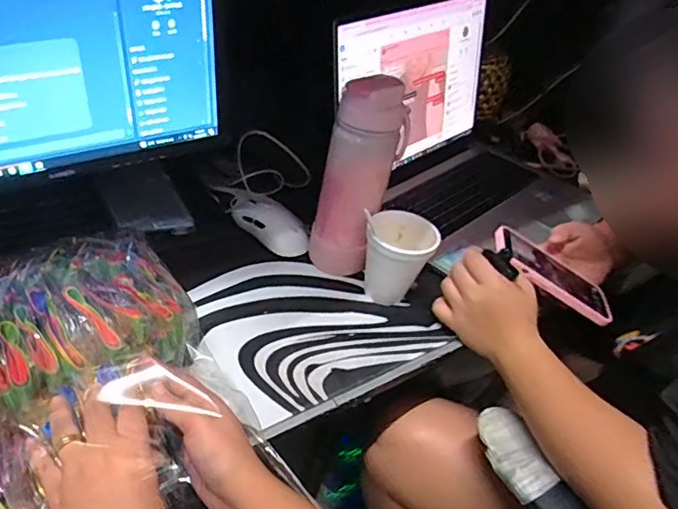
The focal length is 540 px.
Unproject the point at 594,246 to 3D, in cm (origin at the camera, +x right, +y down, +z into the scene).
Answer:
(30.0, -0.6, 72.2)

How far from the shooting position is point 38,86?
0.555 metres

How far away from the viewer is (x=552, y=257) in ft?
2.368

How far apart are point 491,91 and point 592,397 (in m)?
0.655

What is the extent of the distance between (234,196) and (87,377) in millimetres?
411

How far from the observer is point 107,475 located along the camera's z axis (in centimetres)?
33.1

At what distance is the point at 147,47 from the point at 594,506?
0.648 meters

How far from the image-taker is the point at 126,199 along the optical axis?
68.2cm

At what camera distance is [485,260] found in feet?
2.022

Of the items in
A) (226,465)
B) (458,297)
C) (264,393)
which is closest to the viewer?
(226,465)

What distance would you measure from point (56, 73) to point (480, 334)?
1.748ft

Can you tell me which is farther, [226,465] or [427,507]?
[427,507]

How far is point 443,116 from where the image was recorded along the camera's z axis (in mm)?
940

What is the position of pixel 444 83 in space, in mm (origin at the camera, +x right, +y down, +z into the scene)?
(156, -264, 914)

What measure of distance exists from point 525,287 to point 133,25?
20.21 inches

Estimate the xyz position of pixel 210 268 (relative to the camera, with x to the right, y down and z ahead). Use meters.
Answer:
(-0.167, 0.018, 0.679)

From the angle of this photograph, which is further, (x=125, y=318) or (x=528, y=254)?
(x=528, y=254)

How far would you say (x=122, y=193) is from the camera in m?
0.689

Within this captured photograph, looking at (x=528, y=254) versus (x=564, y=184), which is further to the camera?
(x=564, y=184)

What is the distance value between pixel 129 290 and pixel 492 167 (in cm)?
69.8

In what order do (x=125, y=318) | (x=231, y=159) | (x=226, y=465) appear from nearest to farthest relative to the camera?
(x=226, y=465), (x=125, y=318), (x=231, y=159)

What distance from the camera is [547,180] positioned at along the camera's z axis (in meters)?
0.940

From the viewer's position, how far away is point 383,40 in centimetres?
78.1
